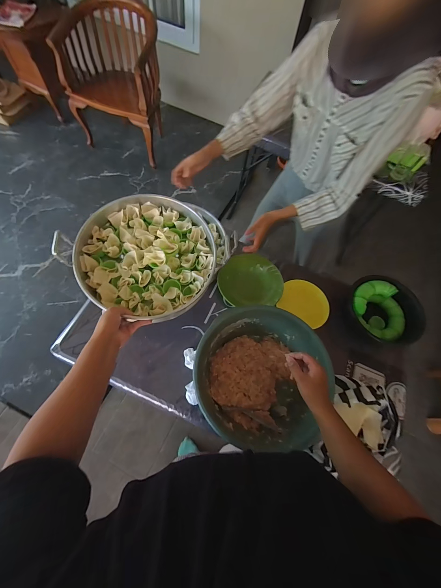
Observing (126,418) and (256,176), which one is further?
(256,176)

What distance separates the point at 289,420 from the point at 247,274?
462mm

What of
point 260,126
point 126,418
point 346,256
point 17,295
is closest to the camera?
point 260,126

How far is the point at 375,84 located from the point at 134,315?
786 millimetres

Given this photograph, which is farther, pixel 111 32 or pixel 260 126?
pixel 111 32

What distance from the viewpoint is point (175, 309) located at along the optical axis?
609 mm

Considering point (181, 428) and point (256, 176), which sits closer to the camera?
point (181, 428)

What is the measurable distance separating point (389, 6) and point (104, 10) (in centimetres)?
209.9

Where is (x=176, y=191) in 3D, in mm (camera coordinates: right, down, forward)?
(-349, -817, 1967)

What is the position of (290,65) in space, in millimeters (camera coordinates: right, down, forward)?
(202, -657, 705)

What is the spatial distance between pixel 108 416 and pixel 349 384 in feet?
3.762

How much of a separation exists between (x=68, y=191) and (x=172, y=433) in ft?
6.148

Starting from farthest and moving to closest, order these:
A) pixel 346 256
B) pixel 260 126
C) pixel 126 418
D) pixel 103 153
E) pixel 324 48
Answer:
1. pixel 103 153
2. pixel 346 256
3. pixel 126 418
4. pixel 260 126
5. pixel 324 48

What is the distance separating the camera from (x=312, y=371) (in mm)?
512

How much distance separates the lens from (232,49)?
1.896m

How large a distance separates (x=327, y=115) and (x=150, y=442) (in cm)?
150.8

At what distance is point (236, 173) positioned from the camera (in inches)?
83.14

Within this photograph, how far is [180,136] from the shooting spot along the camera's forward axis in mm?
2247

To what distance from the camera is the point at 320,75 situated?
2.180ft

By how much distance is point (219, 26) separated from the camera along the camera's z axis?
1.839 m

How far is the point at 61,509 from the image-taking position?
29.0 centimetres

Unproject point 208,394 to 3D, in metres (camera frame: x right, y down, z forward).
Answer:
(-0.032, 0.260, 0.636)

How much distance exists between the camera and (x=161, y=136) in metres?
2.227
